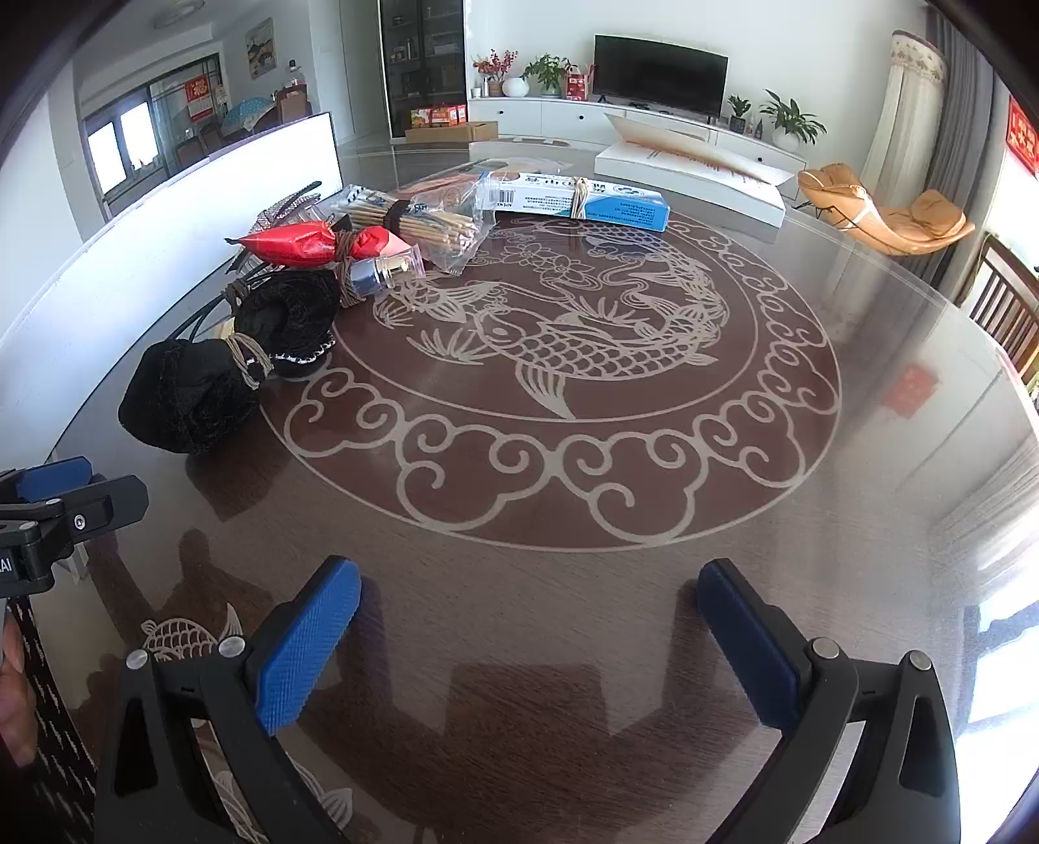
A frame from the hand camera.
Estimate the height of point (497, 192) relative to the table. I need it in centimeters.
2.3 centimetres
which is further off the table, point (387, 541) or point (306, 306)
point (306, 306)
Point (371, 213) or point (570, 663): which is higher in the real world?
point (371, 213)
